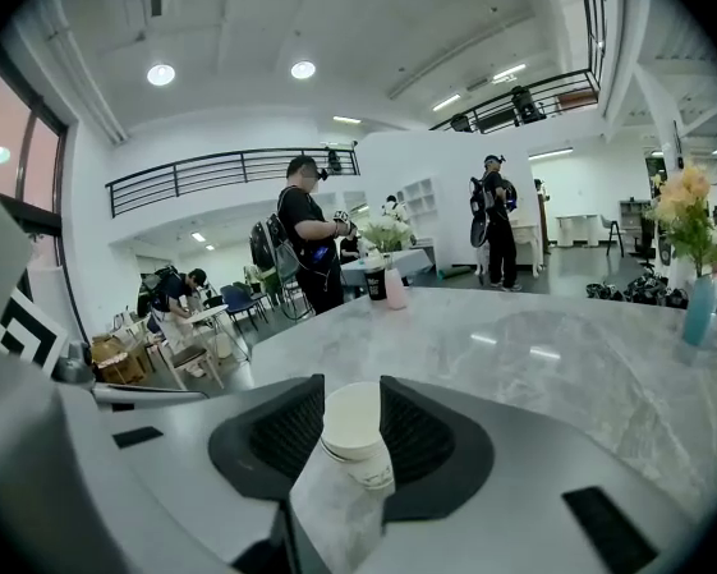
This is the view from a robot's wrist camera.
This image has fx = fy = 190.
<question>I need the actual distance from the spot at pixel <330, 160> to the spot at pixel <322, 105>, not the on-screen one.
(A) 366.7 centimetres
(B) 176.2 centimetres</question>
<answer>B</answer>
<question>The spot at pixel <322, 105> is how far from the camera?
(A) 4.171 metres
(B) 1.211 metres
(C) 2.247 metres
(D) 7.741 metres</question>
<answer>A</answer>
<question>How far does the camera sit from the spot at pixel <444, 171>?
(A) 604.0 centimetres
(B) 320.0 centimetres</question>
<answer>B</answer>
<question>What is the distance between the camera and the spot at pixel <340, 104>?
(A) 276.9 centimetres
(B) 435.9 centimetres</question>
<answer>B</answer>
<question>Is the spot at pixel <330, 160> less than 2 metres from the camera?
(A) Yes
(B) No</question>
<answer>B</answer>
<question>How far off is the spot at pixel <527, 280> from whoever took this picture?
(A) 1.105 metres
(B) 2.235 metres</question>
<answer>B</answer>
